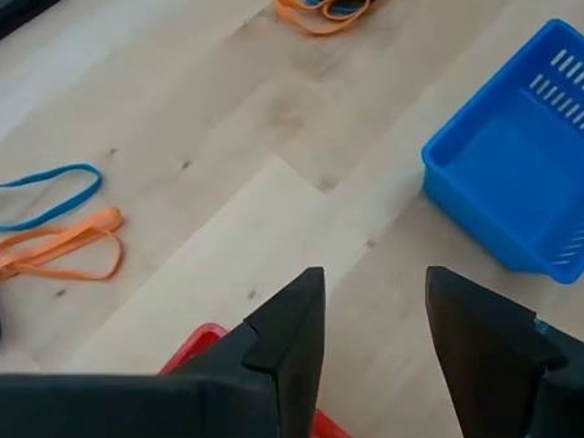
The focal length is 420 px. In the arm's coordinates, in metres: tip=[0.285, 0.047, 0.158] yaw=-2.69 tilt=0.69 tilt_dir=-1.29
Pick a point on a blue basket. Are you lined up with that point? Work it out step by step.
Blue basket: at (545, 155)
Going straight down, the gripper lands at: (315, 332)
Offset right in the picture ≈ 0.173 m
Offset up in the picture ≈ 0.130 m
Picture right, in the arm's axes = (cos(yaw), sin(yaw)) = (cos(-2.69), sin(-2.69)) = (-0.900, -0.436)
Picture up, in the arm's axes = (-sin(yaw), cos(yaw)) = (0.436, -0.900)
Move = offset right · picture right + offset up · picture up = 0.173 · (-0.900, -0.436) + 0.130 · (0.436, -0.900) = (-0.099, -0.192) m
New position = tip + move = (0.285, 0.047) + (-0.099, -0.192) = (0.186, -0.145) m
Distance to move = √((-0.099)² + (-0.192)²) = 0.216 m
Lined up (within 0.02 m)? 0.216 ≥ 0.02, so no
